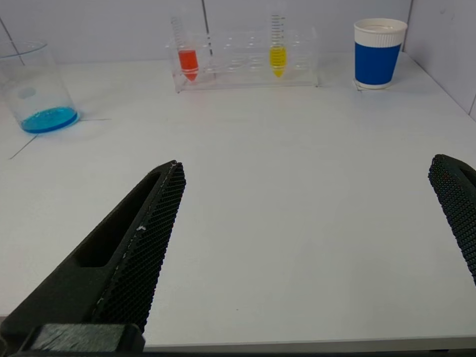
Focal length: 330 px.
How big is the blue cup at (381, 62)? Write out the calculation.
Actual size ≈ 10.8 cm
Edges: (381, 18), (381, 88)
Size in the image = 88 − 18 = 70 px
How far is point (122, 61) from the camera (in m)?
0.677
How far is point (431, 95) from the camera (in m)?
0.492
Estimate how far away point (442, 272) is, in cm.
24.6
